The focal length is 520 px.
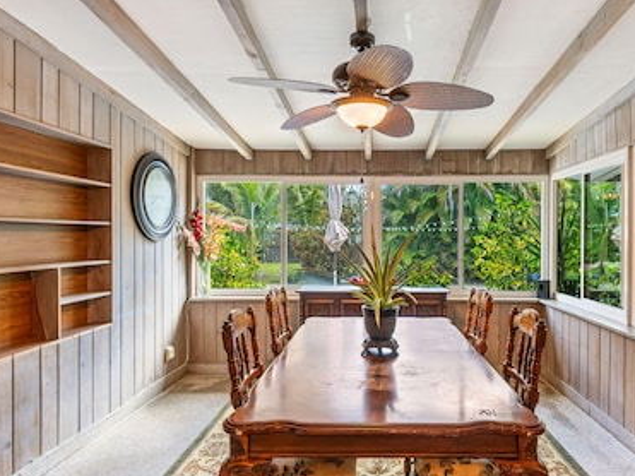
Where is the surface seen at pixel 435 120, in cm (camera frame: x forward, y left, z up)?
(445, -103, 101)

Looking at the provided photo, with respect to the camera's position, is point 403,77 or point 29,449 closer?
point 403,77

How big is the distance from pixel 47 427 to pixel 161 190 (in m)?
2.24

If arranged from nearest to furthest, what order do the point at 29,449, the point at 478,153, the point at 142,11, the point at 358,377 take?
1. the point at 358,377
2. the point at 142,11
3. the point at 29,449
4. the point at 478,153

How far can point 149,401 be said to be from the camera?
4.62 metres

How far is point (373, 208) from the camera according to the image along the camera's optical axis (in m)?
5.63

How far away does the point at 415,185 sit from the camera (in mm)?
5627

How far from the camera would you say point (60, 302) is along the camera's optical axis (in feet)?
11.3

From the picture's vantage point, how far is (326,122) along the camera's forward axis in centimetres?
456

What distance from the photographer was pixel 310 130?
16.0 ft

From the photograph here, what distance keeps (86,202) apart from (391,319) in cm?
258

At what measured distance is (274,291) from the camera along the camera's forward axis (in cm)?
350

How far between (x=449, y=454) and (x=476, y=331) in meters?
1.94

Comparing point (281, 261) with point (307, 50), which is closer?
point (307, 50)

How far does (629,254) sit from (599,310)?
710 millimetres

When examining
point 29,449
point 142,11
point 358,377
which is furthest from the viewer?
point 29,449

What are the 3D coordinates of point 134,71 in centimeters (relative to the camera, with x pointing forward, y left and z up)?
(348, 114, 105)

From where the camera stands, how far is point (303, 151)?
17.2 ft

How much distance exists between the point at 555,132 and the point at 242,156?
3.18m

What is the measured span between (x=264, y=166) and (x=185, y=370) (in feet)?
7.48

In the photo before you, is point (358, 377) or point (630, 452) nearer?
point (358, 377)

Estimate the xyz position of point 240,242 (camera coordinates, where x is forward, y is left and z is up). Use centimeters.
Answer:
(586, 82, -5)

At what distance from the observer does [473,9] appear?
8.02ft
